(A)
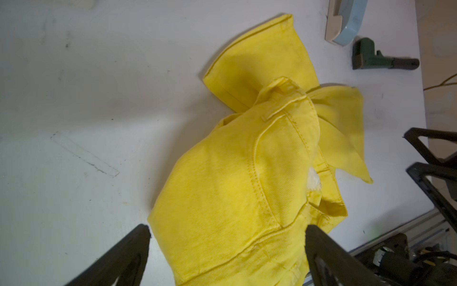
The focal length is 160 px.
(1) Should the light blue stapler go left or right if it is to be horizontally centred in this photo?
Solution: Left
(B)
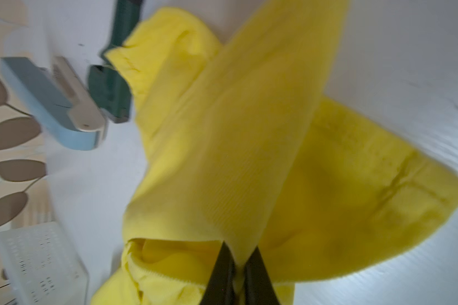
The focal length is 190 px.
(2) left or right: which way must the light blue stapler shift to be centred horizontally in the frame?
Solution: Right
